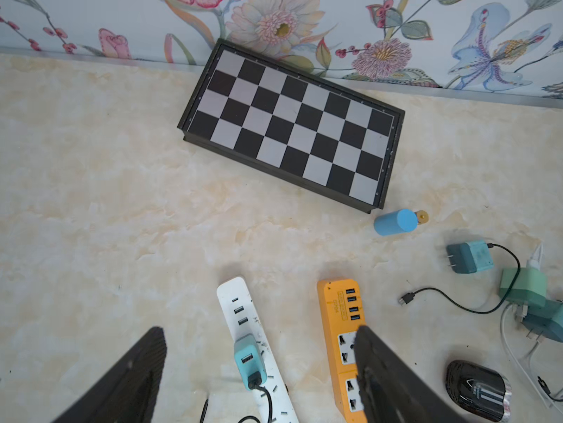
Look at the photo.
Which one's nearer, the spot at pixel (262,251) or the spot at pixel (411,171)? Return JSON.
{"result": "spot at pixel (262,251)"}

What is the depth value of the spot at pixel (4,353)? Answer in cm. Return JSON.
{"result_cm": 27.6}

If you stretched a string from the spot at pixel (262,251) straight to the spot at pixel (7,78), how long would it be? Answer in cm. Return JSON.
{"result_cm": 48.5}

